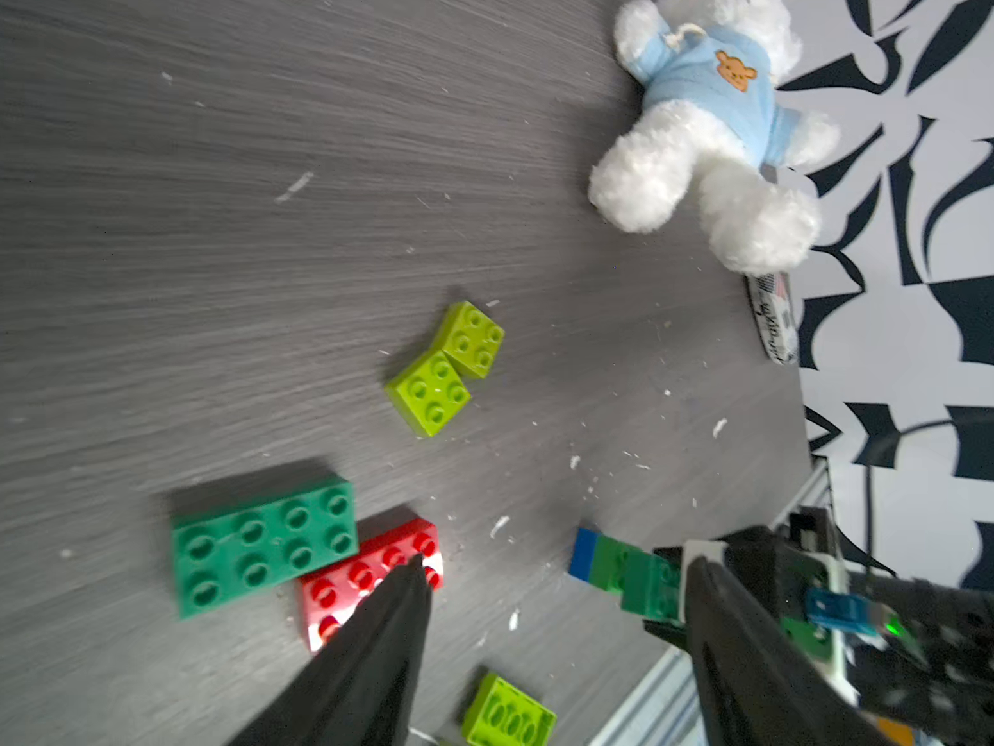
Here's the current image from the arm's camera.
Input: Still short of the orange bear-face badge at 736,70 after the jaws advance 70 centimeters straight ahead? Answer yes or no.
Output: No
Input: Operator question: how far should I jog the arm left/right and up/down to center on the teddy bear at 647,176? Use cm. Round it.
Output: Relative to where the gripper currently aims, the teddy bear at 647,176 lies 7 centimeters right and 5 centimeters up.
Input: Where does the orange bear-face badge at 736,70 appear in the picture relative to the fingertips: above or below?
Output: In the picture, the orange bear-face badge at 736,70 is above the fingertips.
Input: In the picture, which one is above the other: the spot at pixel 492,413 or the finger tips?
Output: In the picture, the spot at pixel 492,413 is above the finger tips.
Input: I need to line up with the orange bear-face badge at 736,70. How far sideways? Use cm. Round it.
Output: Compared with the fingertips, the orange bear-face badge at 736,70 sits off to the side by 16 centimeters right.
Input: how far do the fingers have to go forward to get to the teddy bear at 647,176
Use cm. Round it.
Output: The forward offset of the teddy bear at 647,176 from the gripper's fingertips along the gripper's axis is 26 centimeters.
